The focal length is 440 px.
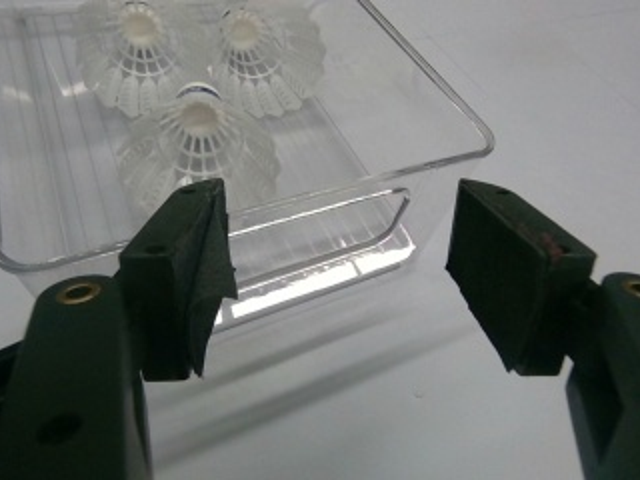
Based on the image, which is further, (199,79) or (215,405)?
(199,79)

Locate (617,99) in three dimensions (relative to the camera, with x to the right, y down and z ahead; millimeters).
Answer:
(233, -111, 337)

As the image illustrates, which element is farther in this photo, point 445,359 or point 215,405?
point 445,359

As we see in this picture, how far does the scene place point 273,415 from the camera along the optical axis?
0.161 m

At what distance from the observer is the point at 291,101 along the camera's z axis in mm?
259

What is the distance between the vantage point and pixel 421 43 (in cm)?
33.7

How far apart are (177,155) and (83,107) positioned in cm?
7.1

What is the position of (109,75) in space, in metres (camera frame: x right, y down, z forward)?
(-0.114, -0.089, 0.233)

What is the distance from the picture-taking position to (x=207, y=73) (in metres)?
0.248

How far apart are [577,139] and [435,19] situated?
0.509 ft

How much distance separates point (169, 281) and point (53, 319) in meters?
0.018

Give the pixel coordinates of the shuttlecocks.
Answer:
(199, 131)

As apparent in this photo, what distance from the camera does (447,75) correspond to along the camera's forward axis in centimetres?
31.7

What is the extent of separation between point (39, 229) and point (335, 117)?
169 millimetres

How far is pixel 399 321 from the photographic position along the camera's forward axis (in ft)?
0.635

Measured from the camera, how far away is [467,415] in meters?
0.174

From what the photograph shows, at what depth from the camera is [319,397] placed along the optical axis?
6.61 inches

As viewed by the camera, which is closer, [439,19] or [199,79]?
[199,79]
